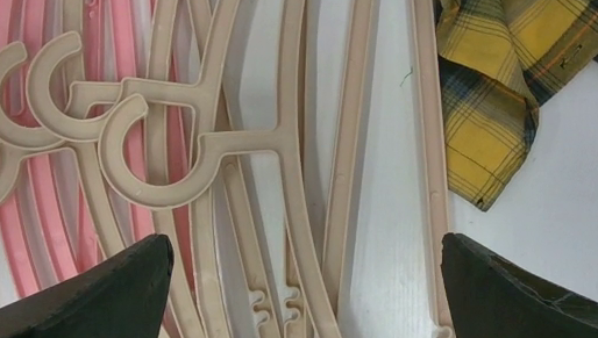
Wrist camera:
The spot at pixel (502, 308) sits 102 mm from the camera.
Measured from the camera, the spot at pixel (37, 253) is 363 mm away.
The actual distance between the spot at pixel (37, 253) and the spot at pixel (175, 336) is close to 117 mm.
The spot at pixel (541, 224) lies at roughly 342 mm from the camera.
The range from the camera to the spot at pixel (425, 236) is 349 mm.
